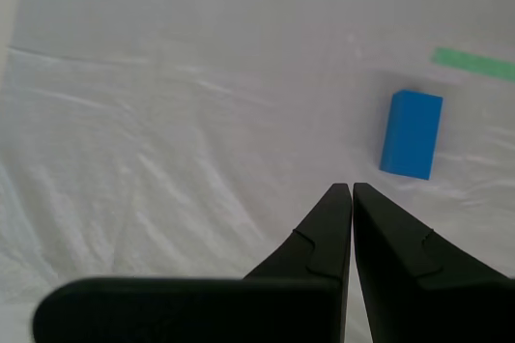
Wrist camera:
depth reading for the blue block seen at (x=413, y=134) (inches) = 14.0
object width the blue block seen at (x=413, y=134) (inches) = 1.9
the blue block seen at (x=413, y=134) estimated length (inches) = 3.1
